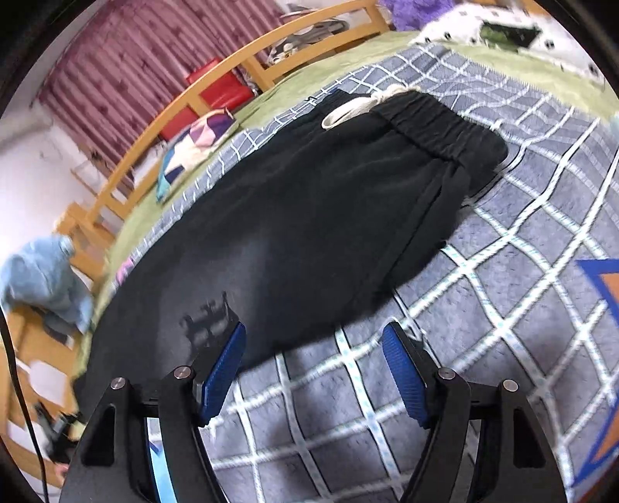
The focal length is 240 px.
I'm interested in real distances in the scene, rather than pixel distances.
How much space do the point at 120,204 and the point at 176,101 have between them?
57.4 cm

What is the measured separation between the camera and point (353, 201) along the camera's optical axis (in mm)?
151

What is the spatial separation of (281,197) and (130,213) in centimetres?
117.4

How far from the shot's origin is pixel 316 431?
10.5 cm

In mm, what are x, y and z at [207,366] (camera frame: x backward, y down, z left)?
(-74, 37, 38)

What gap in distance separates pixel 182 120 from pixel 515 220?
2286 mm

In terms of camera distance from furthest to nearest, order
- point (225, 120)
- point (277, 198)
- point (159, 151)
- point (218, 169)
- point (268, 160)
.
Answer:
point (159, 151)
point (225, 120)
point (218, 169)
point (268, 160)
point (277, 198)

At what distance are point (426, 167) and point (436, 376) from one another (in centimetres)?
12.6

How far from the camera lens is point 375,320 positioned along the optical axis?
125 millimetres

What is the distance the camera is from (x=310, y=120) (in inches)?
11.83

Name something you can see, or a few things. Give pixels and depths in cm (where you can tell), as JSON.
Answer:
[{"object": "grey checked blanket", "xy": [503, 308], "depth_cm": 8.8}, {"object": "spotted pillow", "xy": [464, 26]}, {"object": "cream drawstring", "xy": [366, 104]}, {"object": "pants", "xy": [329, 216], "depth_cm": 15.6}]

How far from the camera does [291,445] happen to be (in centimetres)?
10.6

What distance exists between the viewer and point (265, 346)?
13.9 centimetres

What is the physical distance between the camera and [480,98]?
0.168 metres

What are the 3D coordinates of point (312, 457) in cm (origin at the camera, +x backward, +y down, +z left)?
(-9.7, 10.4, 0.1)

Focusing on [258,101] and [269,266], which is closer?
[269,266]

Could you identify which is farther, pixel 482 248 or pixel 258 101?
pixel 258 101

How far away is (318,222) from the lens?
159mm
